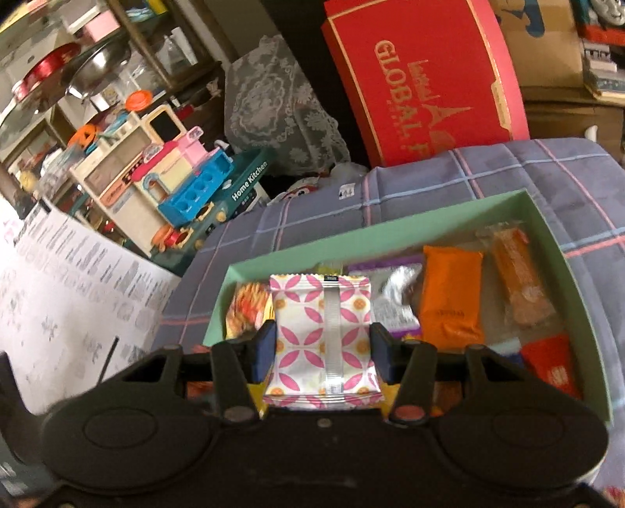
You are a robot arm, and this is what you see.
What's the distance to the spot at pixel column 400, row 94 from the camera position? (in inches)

18.7 inches

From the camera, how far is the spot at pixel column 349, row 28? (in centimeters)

42.9 centimeters

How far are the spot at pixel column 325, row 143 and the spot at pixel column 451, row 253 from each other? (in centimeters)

73.4 centimeters

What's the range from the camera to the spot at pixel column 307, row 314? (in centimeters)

14.4 centimeters

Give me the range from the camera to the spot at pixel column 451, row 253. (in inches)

11.0 inches

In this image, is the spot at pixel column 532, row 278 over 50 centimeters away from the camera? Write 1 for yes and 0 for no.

0

